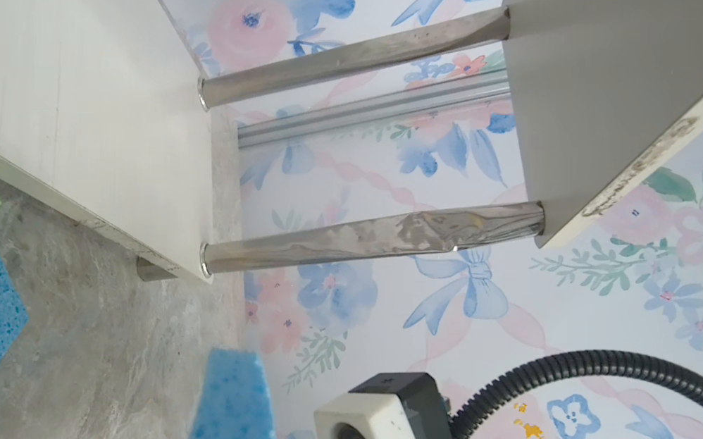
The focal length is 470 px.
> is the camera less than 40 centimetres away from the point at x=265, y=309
No.
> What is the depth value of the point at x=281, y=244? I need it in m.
0.405 metres.
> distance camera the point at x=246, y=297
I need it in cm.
83.3 centimetres.
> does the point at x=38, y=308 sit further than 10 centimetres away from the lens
Yes.
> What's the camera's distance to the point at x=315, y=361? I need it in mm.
795 millimetres.
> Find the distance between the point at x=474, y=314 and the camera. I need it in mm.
802 millimetres.
